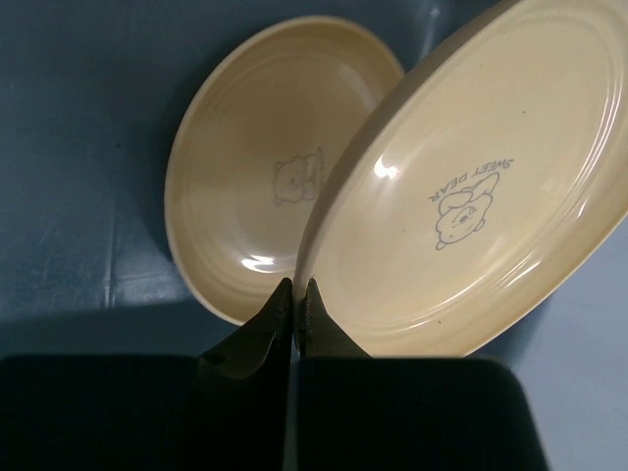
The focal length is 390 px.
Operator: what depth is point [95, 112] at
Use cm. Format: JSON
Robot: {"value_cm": 17.6}
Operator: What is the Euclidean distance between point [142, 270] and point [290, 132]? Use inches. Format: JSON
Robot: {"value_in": 4.7}
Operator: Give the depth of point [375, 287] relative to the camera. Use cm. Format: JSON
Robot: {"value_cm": 17.5}
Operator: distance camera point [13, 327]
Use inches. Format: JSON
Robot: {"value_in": 7.4}
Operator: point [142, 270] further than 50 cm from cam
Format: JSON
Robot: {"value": false}
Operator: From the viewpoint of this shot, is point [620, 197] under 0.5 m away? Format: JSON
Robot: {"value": true}
